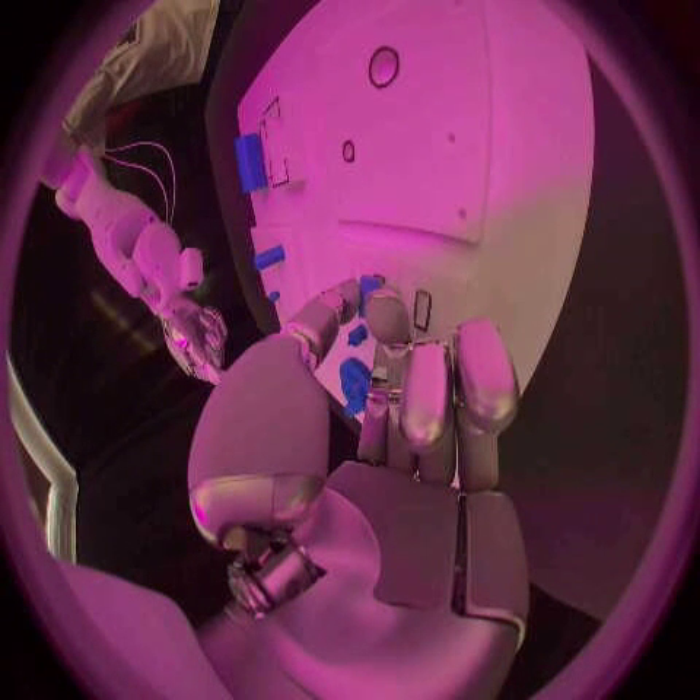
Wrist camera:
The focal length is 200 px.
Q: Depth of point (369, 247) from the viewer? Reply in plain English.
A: Point (369, 247) appears at a camera distance of 134 mm.
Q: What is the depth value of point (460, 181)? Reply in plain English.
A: The estimated depth of point (460, 181) from the camera is 73 mm.
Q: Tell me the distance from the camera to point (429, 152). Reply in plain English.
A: The distance from the camera to point (429, 152) comes out to 76 mm.
